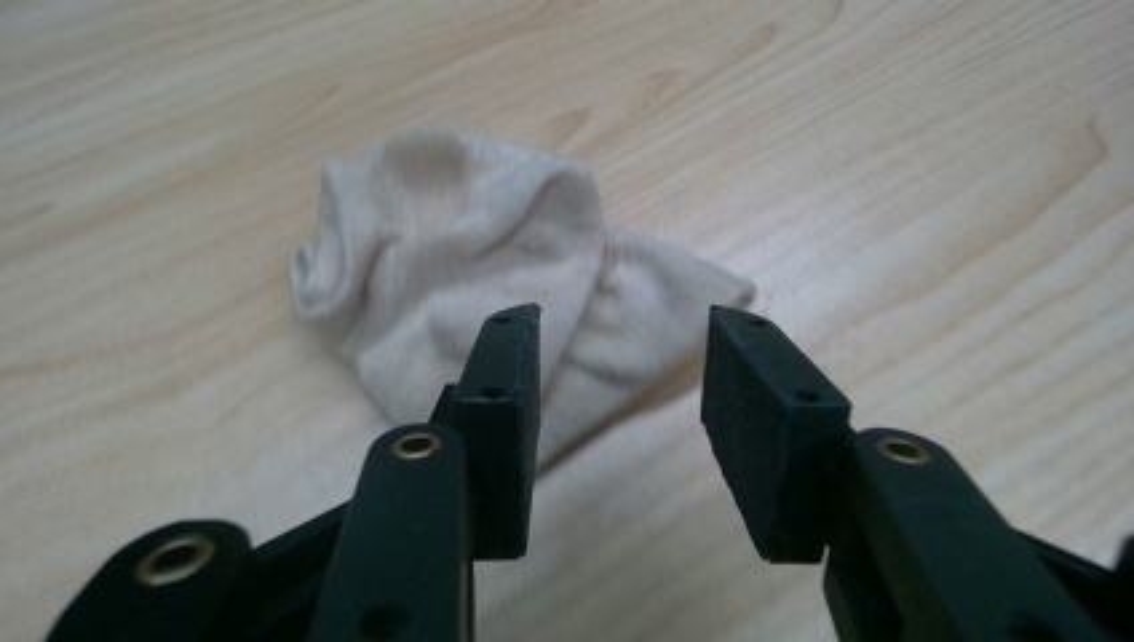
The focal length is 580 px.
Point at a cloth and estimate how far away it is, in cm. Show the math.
Location: (461, 231)
Edge pixels: (323, 173), (633, 397)
Apparent size = √((633 − 323)² + (397 − 173)²) = 382 px
Physical size ≈ 9.2 cm
Distance from the camera = focal length × physical size ÷ apparent size = 580 × 9.2 ÷ 382 = 14.0 cm
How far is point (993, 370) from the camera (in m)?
0.145
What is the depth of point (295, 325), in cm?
16.0
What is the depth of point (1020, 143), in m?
0.183
